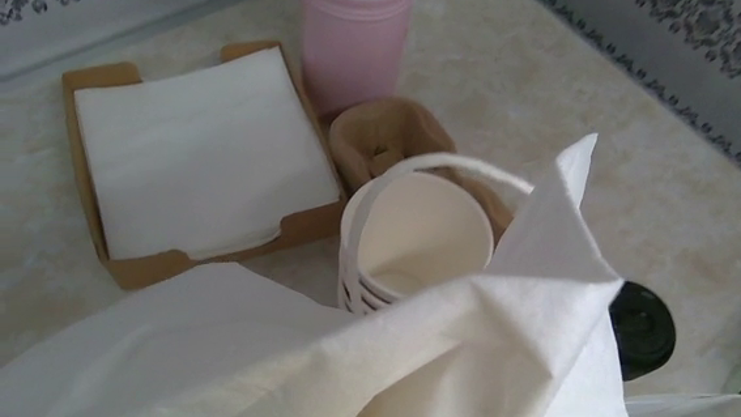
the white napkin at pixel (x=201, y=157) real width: 196 mm
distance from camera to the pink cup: 458 mm
